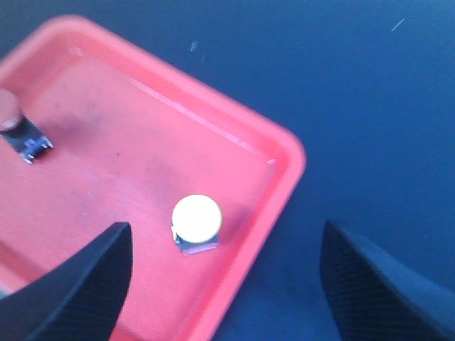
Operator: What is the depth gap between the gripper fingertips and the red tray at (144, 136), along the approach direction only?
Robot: 28.0 centimetres
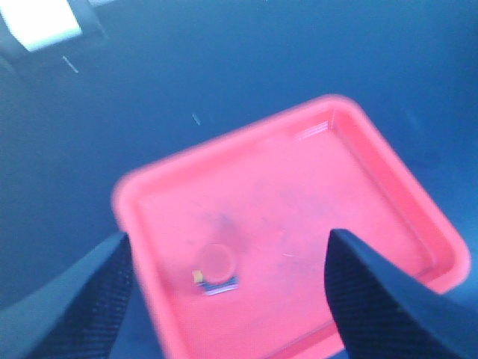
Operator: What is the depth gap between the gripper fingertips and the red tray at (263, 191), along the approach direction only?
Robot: 32.7 centimetres
